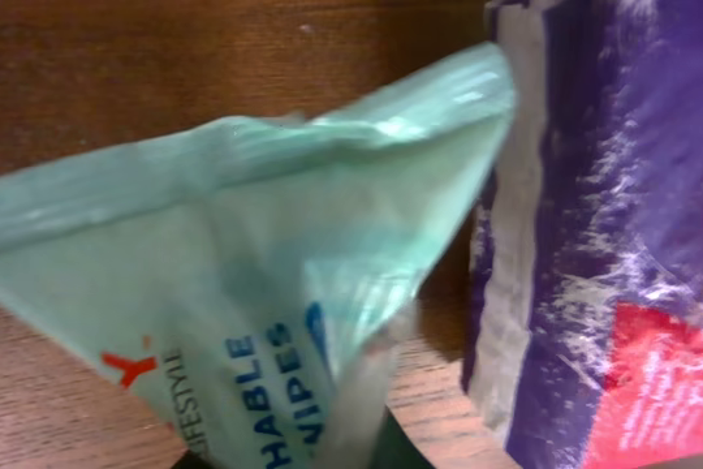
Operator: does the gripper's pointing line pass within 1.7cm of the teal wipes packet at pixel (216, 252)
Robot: No.
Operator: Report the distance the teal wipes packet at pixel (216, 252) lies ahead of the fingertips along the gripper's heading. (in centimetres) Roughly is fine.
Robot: 4
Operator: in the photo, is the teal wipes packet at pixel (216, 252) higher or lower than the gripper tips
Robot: Higher.
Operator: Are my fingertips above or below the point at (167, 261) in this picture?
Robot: Below.
